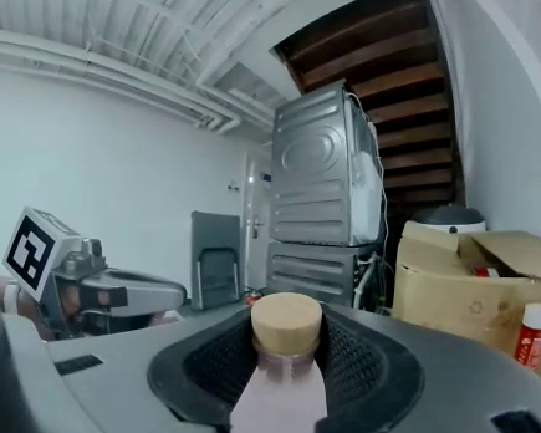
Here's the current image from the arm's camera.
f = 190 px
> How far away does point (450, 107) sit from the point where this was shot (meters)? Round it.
1.0
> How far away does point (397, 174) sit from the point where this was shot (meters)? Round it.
1.8
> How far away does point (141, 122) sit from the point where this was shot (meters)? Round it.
1.8
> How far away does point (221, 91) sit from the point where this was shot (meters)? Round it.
1.7
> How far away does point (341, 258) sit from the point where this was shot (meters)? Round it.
0.8
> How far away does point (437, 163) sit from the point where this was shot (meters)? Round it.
1.4
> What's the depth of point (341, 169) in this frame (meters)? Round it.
0.8
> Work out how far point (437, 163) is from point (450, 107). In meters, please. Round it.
0.6
